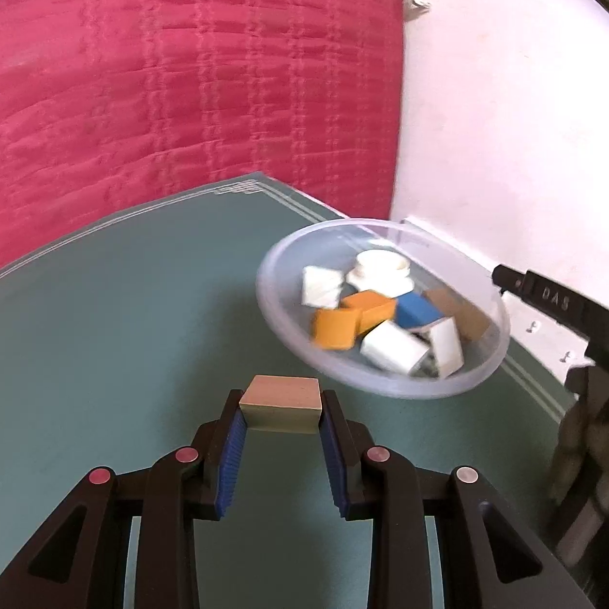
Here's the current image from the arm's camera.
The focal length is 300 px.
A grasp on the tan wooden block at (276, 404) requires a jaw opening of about 3 cm.
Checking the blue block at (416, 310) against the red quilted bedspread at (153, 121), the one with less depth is the blue block.
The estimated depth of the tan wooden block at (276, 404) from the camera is 11 cm.
